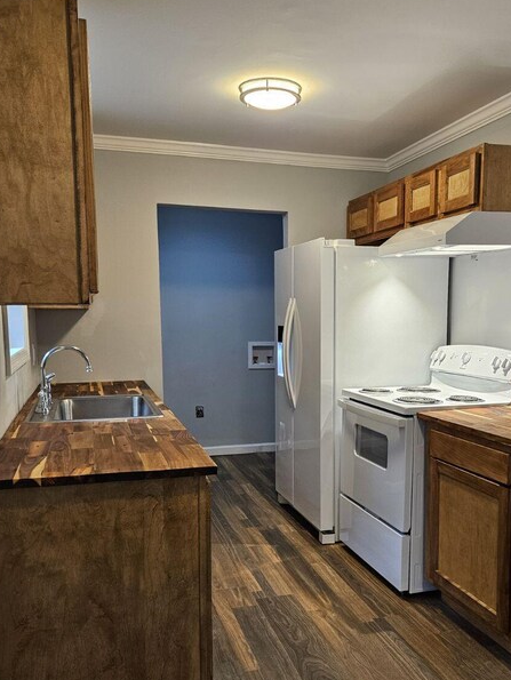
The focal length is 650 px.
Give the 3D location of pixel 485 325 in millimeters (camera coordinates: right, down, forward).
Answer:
(1259, -80, 3499)

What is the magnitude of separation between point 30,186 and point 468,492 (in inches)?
75.5

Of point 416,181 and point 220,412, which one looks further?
point 220,412

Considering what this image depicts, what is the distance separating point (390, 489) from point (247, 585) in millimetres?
834

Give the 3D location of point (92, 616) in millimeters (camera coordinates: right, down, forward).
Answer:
(-457, 775, 1783)

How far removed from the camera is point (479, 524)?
2.45 meters

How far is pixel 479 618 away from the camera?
8.16 feet

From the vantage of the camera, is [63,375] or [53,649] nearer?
[53,649]

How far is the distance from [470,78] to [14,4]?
6.75ft

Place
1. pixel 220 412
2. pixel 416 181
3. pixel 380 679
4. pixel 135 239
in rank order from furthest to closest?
pixel 220 412 → pixel 135 239 → pixel 416 181 → pixel 380 679

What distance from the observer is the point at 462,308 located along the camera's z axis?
3.73 metres

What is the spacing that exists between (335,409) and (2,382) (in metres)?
1.87

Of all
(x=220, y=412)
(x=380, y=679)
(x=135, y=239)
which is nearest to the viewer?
(x=380, y=679)

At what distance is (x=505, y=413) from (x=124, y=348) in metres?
2.41

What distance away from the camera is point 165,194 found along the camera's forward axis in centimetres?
425

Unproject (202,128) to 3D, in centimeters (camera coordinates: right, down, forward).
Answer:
(-30, -121, 390)

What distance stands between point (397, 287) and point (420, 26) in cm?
149

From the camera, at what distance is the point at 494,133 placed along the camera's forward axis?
340 centimetres

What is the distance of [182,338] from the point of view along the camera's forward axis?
5756 mm

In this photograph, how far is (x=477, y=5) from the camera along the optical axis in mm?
2309

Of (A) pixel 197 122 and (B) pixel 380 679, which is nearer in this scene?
(B) pixel 380 679

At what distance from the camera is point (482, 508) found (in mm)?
2425

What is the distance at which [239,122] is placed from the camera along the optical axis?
3765 millimetres
